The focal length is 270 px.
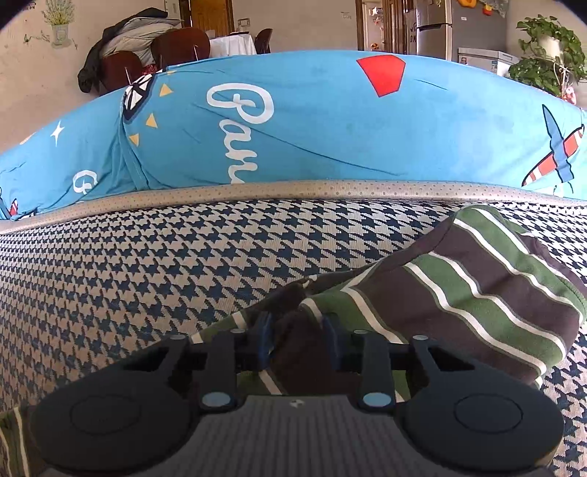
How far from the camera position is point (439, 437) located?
0.135 ft

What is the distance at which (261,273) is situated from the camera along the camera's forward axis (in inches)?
8.68

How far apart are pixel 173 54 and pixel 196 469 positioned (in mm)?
1706

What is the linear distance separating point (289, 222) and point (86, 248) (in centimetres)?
26.0

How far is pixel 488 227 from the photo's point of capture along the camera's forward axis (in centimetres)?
19.3

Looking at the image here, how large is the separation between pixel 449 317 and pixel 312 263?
11.6cm

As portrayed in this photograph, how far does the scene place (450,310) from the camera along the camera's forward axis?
15.5 cm

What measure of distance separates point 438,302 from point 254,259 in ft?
0.494

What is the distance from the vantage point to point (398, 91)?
26.5cm

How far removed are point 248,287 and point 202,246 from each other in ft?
0.242

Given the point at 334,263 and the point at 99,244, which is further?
the point at 99,244

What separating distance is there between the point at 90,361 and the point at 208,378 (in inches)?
7.47

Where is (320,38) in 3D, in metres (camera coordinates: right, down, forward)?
(0.344, -2.950, 2.856)

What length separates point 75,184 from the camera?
1.131ft

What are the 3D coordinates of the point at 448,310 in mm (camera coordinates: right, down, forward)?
(99, 36, 155)

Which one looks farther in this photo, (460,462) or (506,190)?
(506,190)

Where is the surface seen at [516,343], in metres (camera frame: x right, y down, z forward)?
(0.141, 0.057, 0.125)

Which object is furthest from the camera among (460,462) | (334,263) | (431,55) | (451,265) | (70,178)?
(431,55)

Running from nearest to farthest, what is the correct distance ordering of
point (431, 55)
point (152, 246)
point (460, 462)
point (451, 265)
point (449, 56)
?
point (460, 462) < point (451, 265) < point (152, 246) < point (449, 56) < point (431, 55)

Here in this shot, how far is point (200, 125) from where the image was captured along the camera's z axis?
11.81 inches

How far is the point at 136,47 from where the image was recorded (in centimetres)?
100.1

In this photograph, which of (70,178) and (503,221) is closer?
(503,221)

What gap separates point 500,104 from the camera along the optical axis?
0.247m
